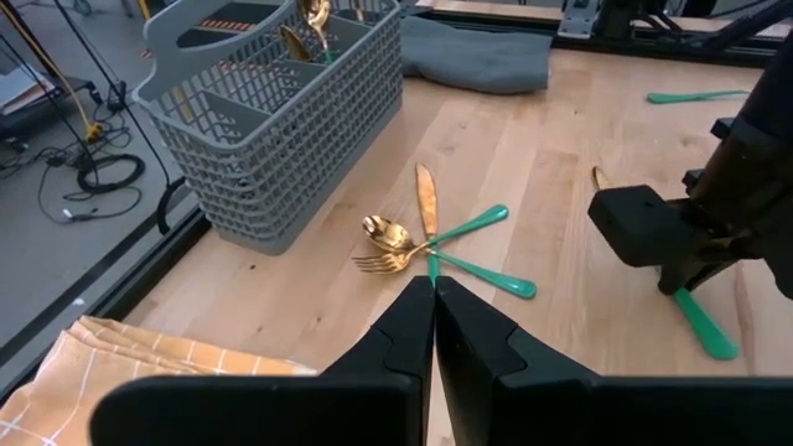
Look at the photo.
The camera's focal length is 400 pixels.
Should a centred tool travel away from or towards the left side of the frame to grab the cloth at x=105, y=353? towards
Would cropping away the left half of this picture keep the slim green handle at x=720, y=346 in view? yes
